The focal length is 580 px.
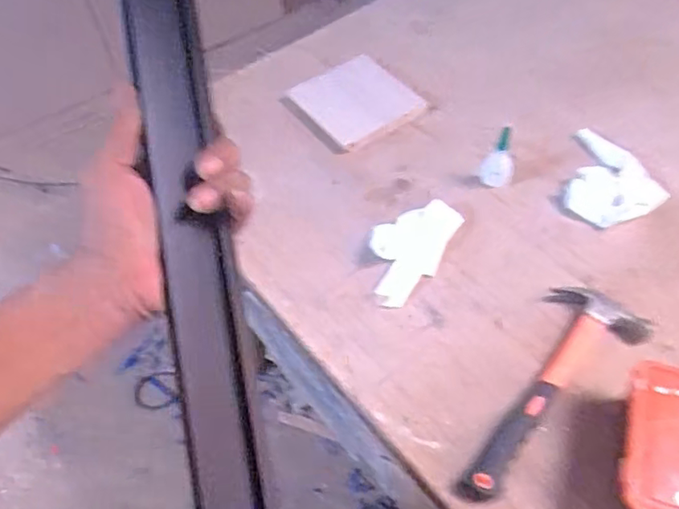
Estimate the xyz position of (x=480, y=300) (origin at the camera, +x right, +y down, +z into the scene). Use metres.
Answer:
(0.161, 0.053, 0.676)

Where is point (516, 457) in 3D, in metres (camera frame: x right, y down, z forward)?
(0.167, 0.193, 0.565)

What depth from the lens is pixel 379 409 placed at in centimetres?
59.8

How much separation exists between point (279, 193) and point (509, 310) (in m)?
0.329

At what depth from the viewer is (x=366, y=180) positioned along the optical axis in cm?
79.8

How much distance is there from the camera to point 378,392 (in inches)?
24.14

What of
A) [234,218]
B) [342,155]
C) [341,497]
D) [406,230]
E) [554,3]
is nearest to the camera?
[234,218]

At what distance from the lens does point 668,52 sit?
89.4cm

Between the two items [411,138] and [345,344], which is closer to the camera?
[345,344]

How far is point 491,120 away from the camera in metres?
0.834

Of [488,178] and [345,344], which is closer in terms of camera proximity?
[345,344]

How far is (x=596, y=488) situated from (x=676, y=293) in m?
0.246

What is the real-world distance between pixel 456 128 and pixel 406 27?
0.252m

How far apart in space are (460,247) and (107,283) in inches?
18.68

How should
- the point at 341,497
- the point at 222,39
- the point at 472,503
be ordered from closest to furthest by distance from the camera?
the point at 472,503, the point at 341,497, the point at 222,39

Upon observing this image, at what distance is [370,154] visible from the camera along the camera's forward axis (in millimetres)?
827

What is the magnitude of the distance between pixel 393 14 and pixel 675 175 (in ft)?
1.638

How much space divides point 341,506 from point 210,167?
1.091m

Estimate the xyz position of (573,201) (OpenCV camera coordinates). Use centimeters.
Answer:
(28.4, -6.4, 72.7)

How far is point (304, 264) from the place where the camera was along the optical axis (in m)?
0.723

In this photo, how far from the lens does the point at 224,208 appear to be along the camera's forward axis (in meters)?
0.353

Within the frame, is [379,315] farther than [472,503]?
Yes

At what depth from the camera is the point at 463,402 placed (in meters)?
0.598
